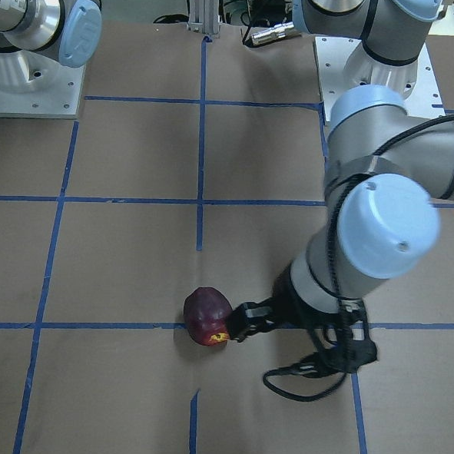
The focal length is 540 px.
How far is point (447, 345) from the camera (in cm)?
86.0
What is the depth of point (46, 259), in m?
0.90
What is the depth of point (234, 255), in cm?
92.0
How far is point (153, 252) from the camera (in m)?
0.91
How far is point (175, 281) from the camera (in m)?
0.89
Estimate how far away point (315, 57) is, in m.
1.16
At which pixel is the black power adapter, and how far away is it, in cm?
(268, 1), 223.2 cm
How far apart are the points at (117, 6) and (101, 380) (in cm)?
193.6
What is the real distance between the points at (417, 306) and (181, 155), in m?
0.51
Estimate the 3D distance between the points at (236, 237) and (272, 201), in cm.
10.3
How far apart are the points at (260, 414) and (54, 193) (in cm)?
52.9
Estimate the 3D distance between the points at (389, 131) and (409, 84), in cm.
67.9
